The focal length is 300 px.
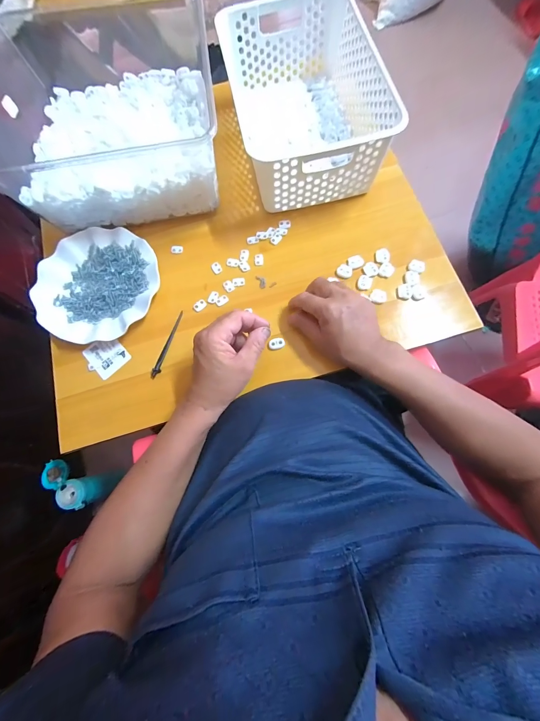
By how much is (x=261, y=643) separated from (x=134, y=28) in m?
1.56

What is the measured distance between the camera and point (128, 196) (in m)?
0.42

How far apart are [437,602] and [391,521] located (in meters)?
0.05

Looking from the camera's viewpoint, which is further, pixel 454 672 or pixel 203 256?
pixel 203 256

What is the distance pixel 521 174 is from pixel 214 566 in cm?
84.7

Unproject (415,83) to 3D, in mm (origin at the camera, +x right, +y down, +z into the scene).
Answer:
(789, -1499, 1646)

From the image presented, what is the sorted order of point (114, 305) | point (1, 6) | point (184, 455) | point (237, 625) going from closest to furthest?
1. point (237, 625)
2. point (184, 455)
3. point (114, 305)
4. point (1, 6)

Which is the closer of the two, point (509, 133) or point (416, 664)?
point (416, 664)

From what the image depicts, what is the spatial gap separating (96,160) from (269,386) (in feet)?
1.35

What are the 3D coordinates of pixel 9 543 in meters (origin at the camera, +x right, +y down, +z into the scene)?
(-0.521, 0.366, 0.608)

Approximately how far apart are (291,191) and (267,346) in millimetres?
227

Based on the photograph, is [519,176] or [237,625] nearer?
[237,625]

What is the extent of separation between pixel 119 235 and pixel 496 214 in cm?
80.8

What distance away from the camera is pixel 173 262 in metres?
0.47

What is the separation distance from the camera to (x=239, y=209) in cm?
49.4

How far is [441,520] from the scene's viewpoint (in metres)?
0.22

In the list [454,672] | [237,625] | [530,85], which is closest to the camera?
[454,672]

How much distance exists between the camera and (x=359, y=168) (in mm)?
419

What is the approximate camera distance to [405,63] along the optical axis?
1608 millimetres

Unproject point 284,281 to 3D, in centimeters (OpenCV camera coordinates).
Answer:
(2.2, -11.7, 45.1)

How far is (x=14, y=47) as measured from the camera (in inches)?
17.93

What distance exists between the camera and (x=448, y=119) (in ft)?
5.49

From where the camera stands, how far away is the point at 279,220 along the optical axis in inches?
18.86
